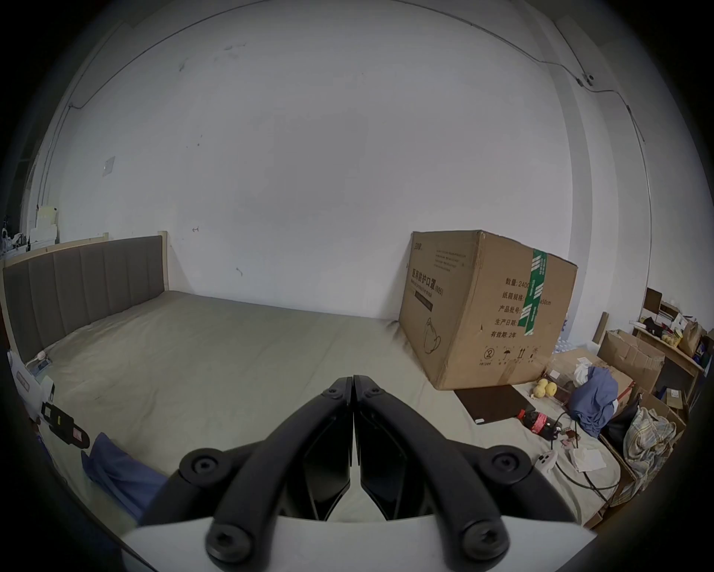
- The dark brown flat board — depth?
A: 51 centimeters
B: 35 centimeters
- A: 51 centimeters
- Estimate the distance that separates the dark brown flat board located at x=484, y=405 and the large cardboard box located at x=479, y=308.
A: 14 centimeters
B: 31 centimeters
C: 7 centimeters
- B: 31 centimeters
